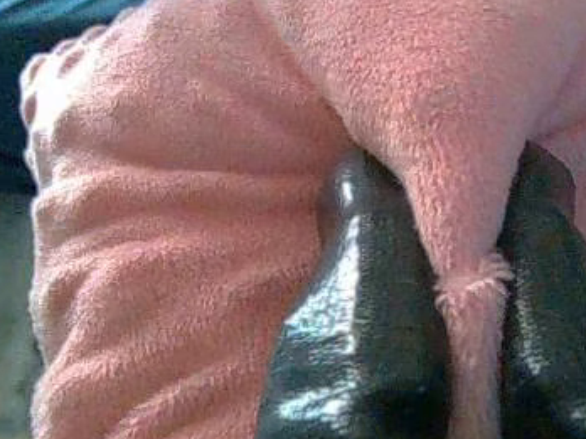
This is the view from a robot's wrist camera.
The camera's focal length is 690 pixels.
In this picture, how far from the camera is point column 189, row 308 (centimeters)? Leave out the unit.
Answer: 10.1
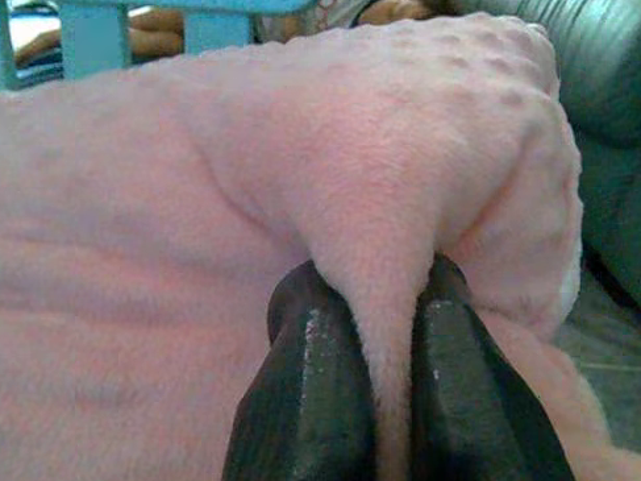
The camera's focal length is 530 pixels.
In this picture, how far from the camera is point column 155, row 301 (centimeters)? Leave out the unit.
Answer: 11.1
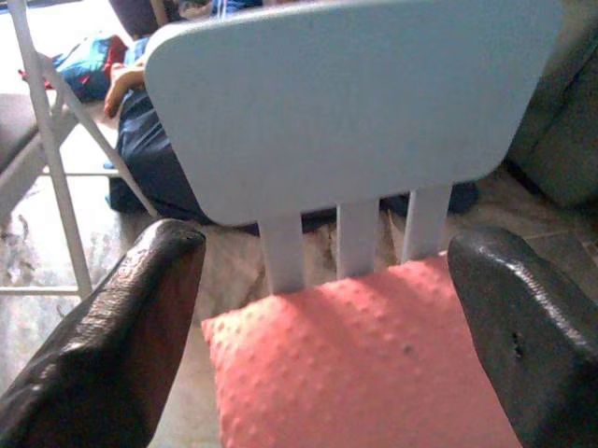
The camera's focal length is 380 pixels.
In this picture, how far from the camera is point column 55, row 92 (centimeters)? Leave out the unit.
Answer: 60.6
